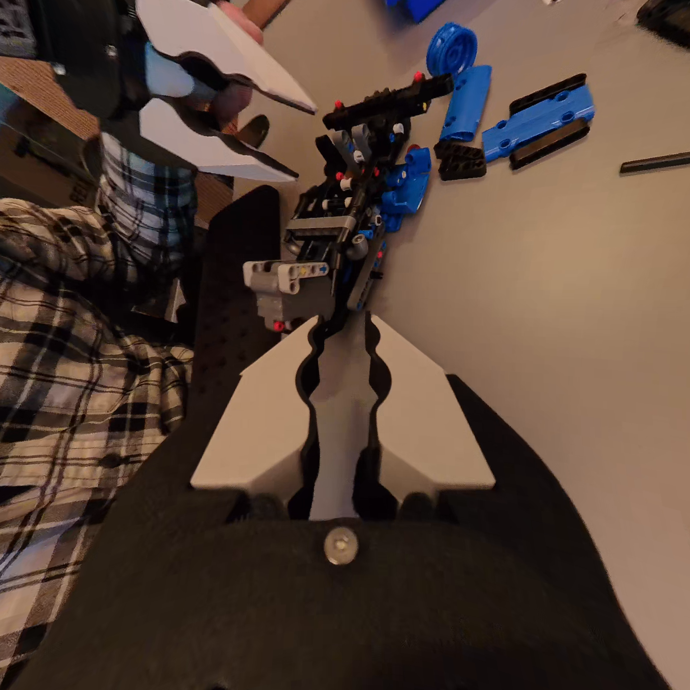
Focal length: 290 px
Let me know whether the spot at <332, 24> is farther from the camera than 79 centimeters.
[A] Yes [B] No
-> [B]
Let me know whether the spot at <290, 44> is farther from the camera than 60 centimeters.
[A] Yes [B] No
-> [B]
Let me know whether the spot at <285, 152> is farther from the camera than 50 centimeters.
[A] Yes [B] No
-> [B]
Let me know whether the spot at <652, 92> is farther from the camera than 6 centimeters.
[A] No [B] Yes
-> [B]
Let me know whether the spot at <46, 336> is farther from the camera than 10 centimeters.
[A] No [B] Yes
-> [B]
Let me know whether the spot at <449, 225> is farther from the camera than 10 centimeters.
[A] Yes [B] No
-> [A]
